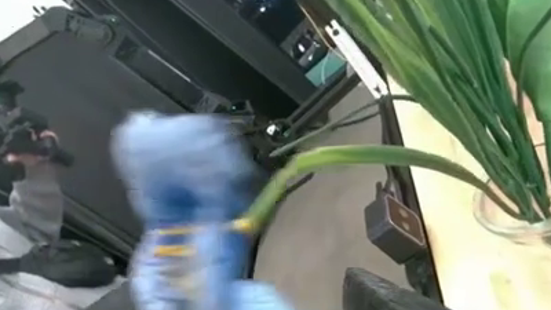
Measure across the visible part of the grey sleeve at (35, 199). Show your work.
True span ≈ 11.4 cm
Edge pixels: (16, 181), (61, 223)
Span in pixels = √((61 - 16)² + (223 - 181)²) = 62 px
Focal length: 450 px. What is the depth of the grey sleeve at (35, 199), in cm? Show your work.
Distance = focal length · true span / span in pixels = 450 · 11.4 / 62 = 82.7 cm
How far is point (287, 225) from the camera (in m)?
2.554
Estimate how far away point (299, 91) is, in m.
2.903
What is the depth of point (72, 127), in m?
2.280
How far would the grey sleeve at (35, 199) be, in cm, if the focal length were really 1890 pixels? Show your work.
Distance = focal length · true span / span in pixels = 1890 · 11.4 / 62 = 347.5 cm
